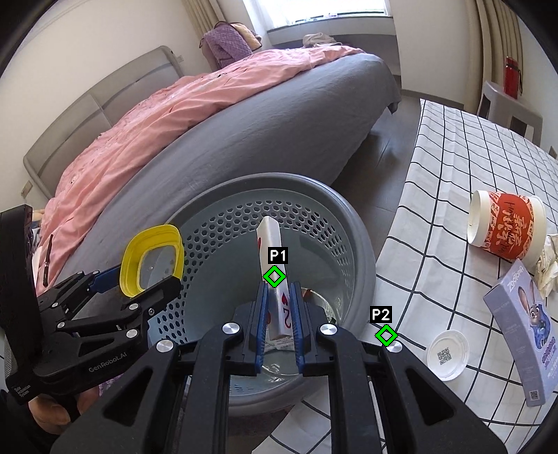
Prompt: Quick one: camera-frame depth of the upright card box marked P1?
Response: Roughly 12.2 centimeters from the viewpoint.

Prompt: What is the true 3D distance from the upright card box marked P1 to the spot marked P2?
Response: My estimate is 9.8 centimeters.

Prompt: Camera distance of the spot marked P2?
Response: The spot marked P2 sits about 13.3 centimeters away.

